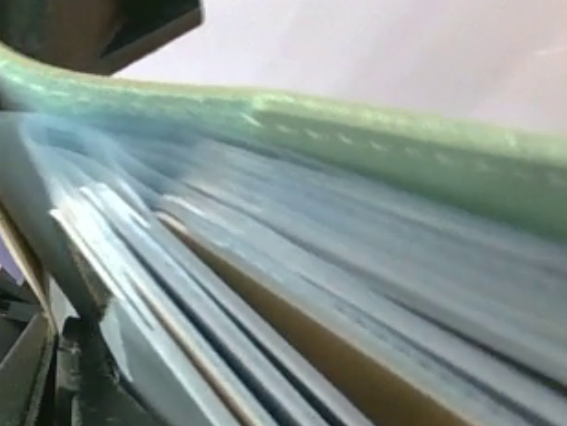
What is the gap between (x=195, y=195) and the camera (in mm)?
96

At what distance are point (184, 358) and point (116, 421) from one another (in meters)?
0.01

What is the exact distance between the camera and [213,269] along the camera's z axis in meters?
0.10

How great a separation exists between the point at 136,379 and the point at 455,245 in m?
0.05

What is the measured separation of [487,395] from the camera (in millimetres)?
93

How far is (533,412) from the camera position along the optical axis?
0.304 ft

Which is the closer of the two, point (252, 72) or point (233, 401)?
point (233, 401)

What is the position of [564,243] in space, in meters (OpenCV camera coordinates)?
(0.026, 0.003, 0.083)

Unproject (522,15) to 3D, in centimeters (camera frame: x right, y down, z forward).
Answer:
(16.3, -14.0, 61.5)

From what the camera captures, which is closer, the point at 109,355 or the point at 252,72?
the point at 109,355

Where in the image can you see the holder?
(465, 171)

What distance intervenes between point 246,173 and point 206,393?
0.03 meters

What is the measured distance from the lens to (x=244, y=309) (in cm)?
9.7

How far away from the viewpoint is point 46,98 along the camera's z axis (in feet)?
0.33

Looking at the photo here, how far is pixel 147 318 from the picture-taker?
0.337 ft

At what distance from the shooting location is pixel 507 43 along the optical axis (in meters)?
0.63

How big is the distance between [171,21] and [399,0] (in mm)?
470

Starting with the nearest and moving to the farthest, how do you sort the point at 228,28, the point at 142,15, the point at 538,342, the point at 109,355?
the point at 538,342 → the point at 109,355 → the point at 142,15 → the point at 228,28
